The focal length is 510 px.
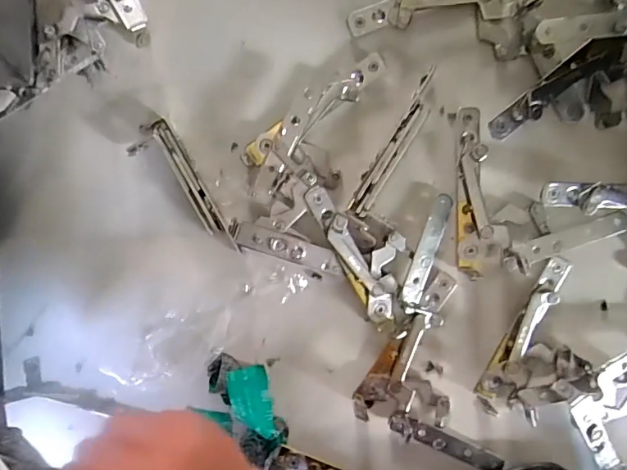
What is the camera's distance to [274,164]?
0.43 m

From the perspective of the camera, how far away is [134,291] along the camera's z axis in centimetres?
47.8

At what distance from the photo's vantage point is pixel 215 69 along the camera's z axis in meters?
0.46

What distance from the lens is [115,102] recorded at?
1.530 ft

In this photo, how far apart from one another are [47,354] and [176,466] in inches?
10.78

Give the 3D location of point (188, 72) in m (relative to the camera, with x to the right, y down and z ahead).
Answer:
(-0.112, -0.146, 0.459)

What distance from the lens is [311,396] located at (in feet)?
1.58

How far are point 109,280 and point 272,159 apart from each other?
196 mm

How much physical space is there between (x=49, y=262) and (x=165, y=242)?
0.12 metres

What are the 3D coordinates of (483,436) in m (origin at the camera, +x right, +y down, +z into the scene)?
(0.156, 0.185, 0.471)

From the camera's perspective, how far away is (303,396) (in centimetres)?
48.2

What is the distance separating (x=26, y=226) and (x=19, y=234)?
0.01 meters

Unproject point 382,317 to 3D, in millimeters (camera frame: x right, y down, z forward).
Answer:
(63, 75, 465)

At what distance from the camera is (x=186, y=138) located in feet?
1.53

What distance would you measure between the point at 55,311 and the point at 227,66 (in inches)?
11.07

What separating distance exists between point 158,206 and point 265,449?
247mm

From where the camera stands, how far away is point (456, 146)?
0.45 meters

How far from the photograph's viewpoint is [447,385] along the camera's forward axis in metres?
0.47
